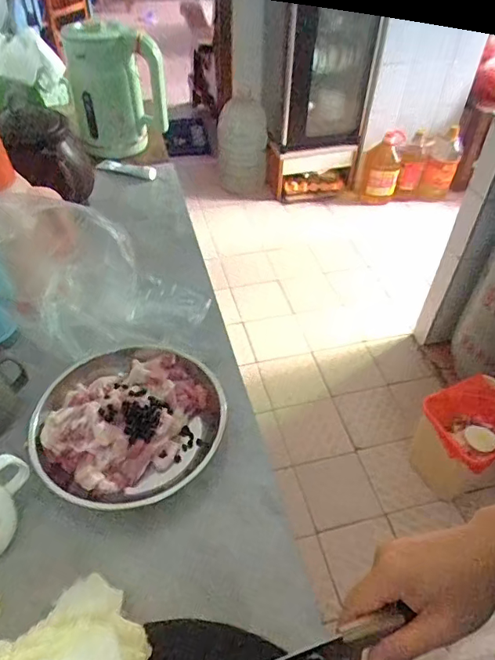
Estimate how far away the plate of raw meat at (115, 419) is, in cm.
58.4
